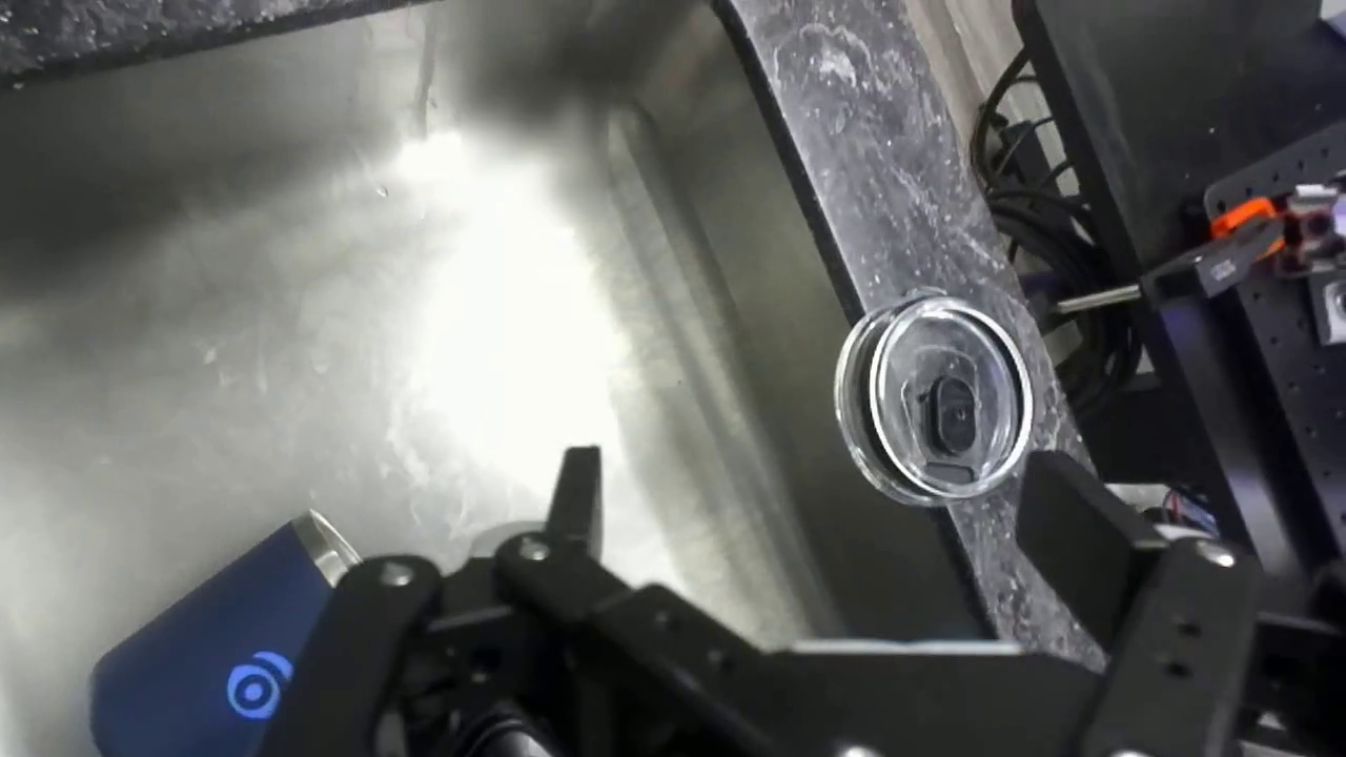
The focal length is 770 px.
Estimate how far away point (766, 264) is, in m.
0.38
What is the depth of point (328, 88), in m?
0.32
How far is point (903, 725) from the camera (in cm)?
7.9
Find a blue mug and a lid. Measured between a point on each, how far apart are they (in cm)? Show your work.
Blue mug: at (189, 681), depth ~ 27.3 cm
Lid: at (932, 374), depth ~ 31.2 cm
Difference across the image ~ 29.6 cm
Depth difference = 31.2 - 27.3 = 3.9 cm
Distance = sqrt(difference across the image**2 + depth difference**2) = sqrt(29.6**2 + 3.9**2) = 29.9 cm
